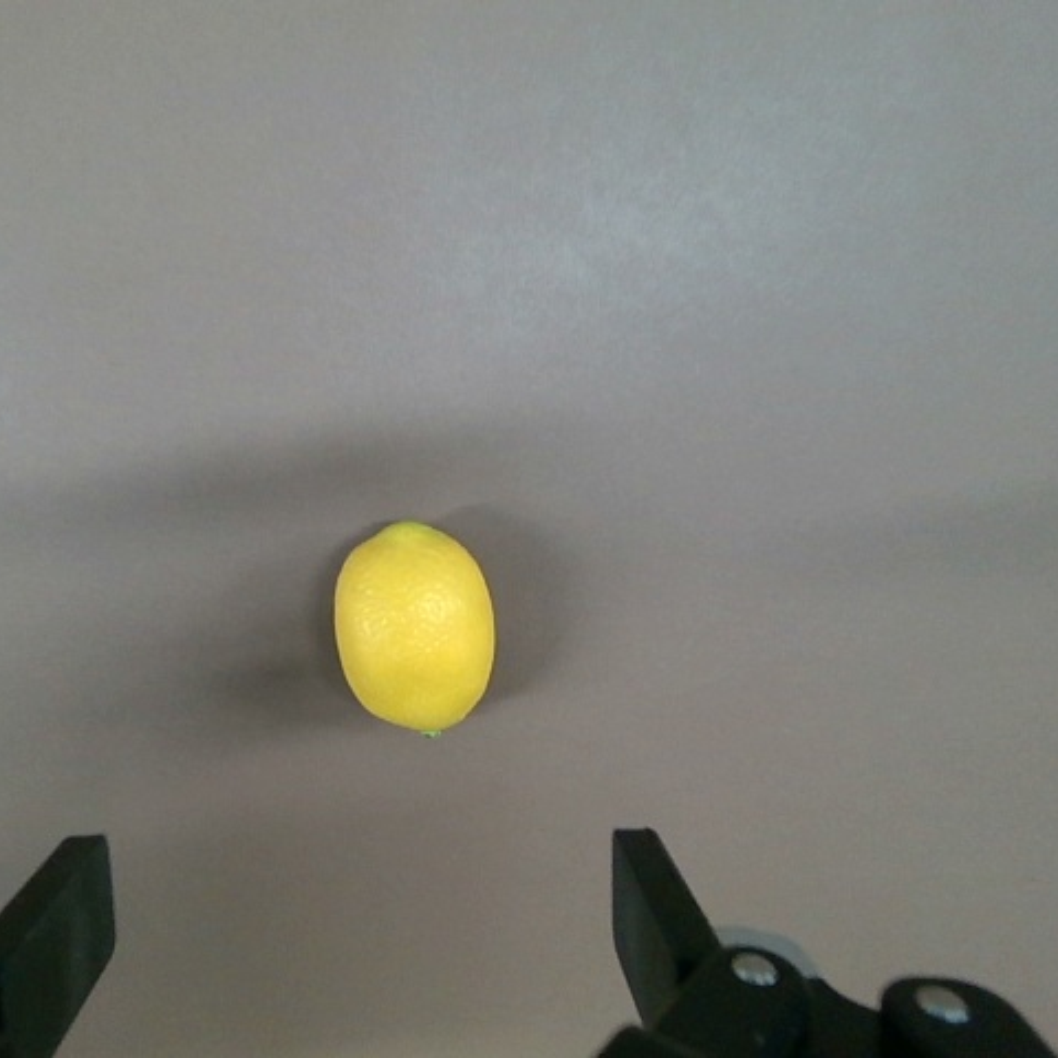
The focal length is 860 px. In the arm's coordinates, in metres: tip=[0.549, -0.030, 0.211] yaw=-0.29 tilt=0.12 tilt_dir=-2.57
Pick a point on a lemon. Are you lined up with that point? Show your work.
Lemon: pixel (417, 638)
Going straight down, the gripper lands at: (421, 596)
Gap right in the picture ≈ -0.001 m
Gap up in the picture ≈ -0.016 m
Picture right, in the arm's axes = (cos(yaw), sin(yaw)) = (cos(-0.29), sin(-0.29)) = (0.958, -0.286)
Picture up, in the arm's axes = (-sin(yaw), cos(yaw)) = (0.286, 0.958)
Move = gap right · picture right + gap up · picture up = -0.001 · (0.958, -0.286) + (-0.016) · (0.286, 0.958) = (-0.006, -0.015) m
Target = tip + move = (0.549, -0.030) + (-0.006, -0.015) = (0.543, -0.045) m
Length of the move = √((-0.006)² + (-0.015)²) = 0.016 m
Lined up (within 0.02 m)? 0.016 < 0.02, so yes
